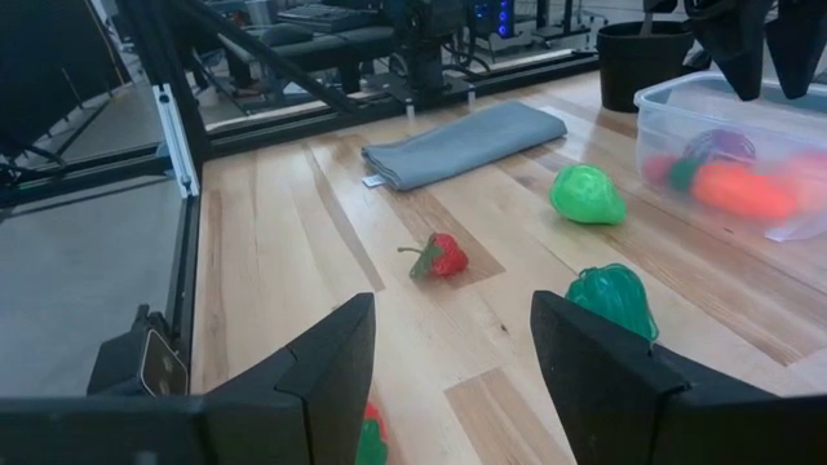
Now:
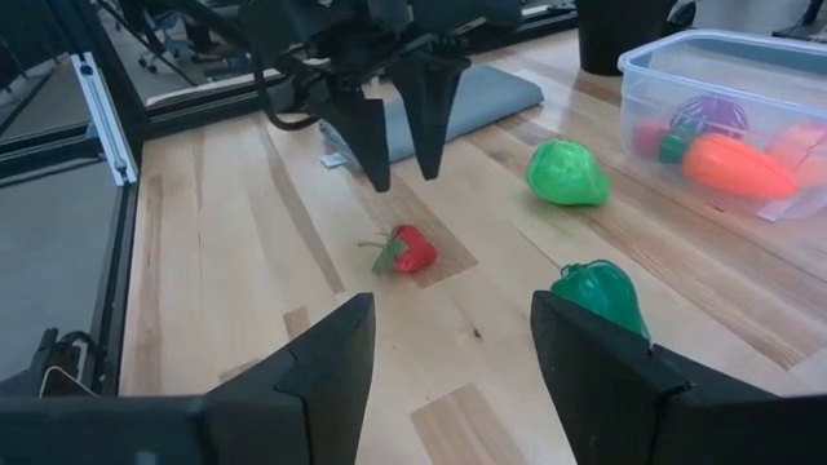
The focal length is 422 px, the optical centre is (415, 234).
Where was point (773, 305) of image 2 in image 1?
[775, 313]
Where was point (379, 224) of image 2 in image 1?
[415, 235]
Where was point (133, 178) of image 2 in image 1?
[196, 192]
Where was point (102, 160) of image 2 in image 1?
[167, 177]
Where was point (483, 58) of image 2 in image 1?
[512, 95]
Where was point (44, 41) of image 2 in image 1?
[102, 77]
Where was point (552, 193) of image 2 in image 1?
[572, 211]
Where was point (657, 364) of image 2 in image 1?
on the gripper
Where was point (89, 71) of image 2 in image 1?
[166, 100]
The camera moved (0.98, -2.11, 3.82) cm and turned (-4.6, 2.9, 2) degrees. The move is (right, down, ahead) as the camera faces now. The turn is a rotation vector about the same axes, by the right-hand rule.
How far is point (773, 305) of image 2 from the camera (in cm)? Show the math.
In image 1: (775, 313)
Lens distortion: small
Without the rotation = (775, 313) rotated by (4.6, -2.9, -2) degrees = (738, 264)
Shift in y = 264 - 305 = -41 px
Pixels from centre = 264 - 234 = 30 px
Depth = (focal length · move down - pixels from centre · move ahead) / shift = (422 · (-2.11) - 30 · 3.82) / (-41) = (-890.42 - 114.6) / (-41) = -1005.02 / (-41) = 24.5 cm
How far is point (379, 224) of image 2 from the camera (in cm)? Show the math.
In image 1: (415, 235)
Lens distortion: small
Without the rotation = (415, 235) rotated by (4.6, -2.9, -2) degrees = (393, 201)
Shift in y = 201 - 224 = -23 px
Pixels from centre = 201 - 234 = -33 px
Depth = (focal length · move down - pixels from centre · move ahead) / shift = (422 · (-2.11) - (-33) · 3.82) / (-23) = (-890.42 - (-126.06)) / (-23) = -764.36 / (-23) = 33.2 cm
